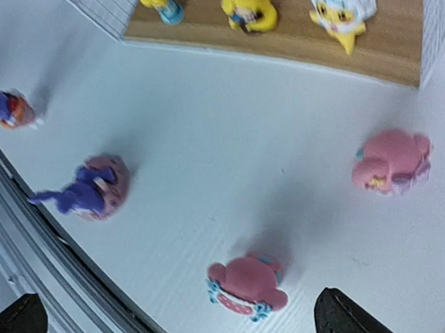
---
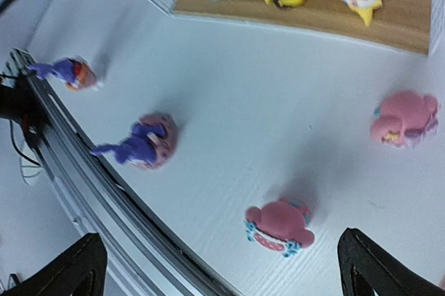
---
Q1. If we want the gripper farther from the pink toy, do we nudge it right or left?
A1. Left.

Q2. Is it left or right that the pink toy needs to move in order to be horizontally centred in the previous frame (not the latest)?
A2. Left.

